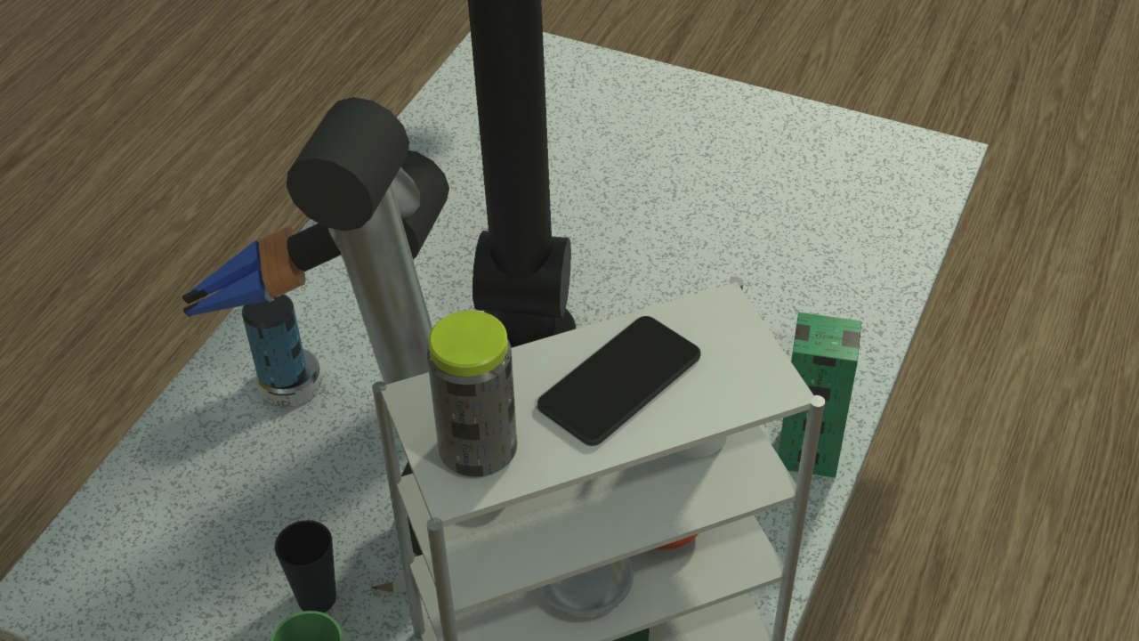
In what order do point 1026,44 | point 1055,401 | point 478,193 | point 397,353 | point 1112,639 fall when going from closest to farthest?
1. point 397,353
2. point 478,193
3. point 1112,639
4. point 1055,401
5. point 1026,44

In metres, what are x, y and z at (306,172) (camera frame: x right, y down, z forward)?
(-0.247, -0.139, 1.366)

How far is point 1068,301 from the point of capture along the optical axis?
3031mm

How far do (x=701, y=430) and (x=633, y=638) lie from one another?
40.7 centimetres

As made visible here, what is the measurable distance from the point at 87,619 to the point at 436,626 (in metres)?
0.472

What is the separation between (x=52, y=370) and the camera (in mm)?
2935

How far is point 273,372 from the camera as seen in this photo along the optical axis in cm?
190.2

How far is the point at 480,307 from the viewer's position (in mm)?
1910

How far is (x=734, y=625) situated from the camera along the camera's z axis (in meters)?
1.696

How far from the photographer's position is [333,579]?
1.701m

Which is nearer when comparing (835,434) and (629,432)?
(629,432)

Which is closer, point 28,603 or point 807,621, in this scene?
point 28,603

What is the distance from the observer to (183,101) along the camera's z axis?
11.645 feet

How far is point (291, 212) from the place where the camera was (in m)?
3.260

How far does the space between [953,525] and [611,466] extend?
149.5 cm

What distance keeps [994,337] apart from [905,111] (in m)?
0.748

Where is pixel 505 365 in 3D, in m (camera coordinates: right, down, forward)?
(-0.054, 0.038, 1.229)
